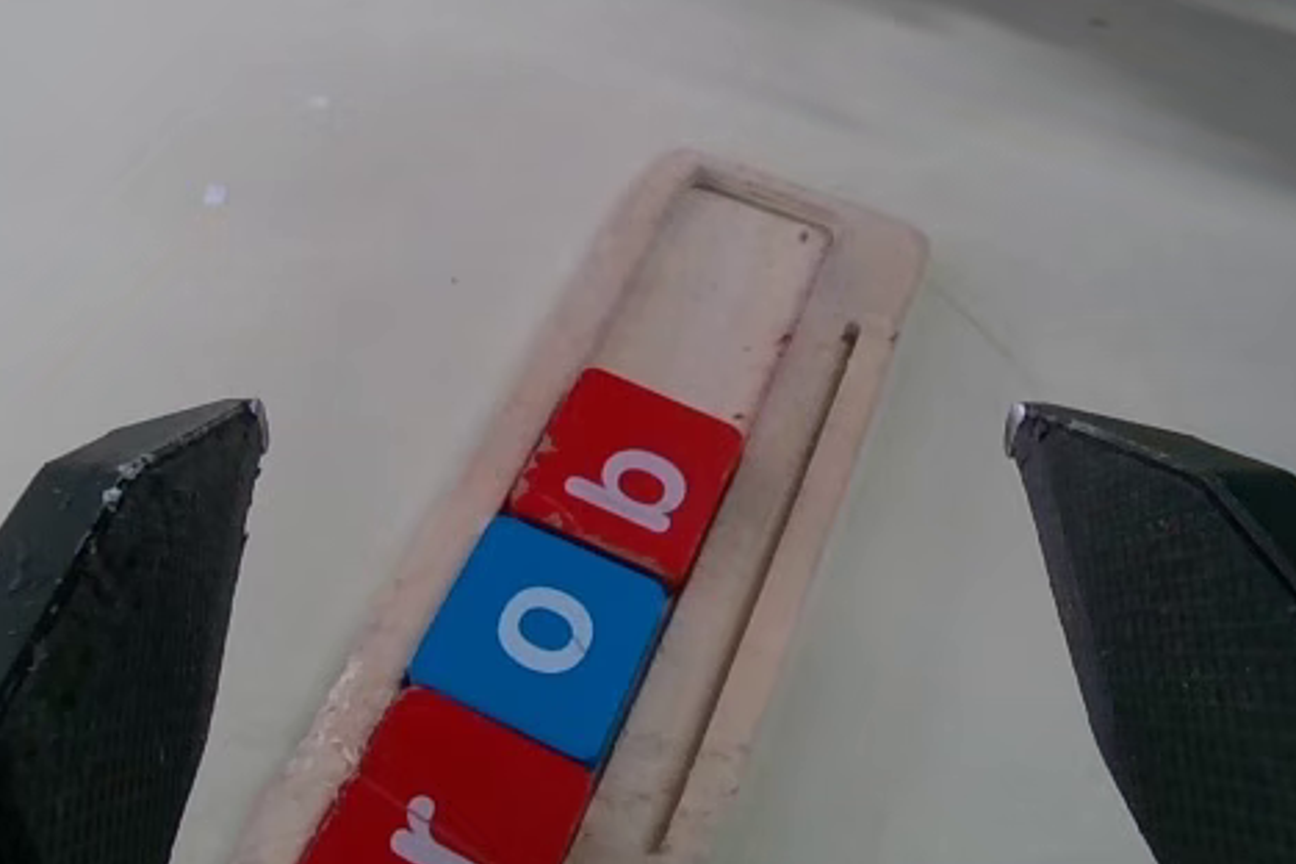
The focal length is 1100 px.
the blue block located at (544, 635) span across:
31 mm.
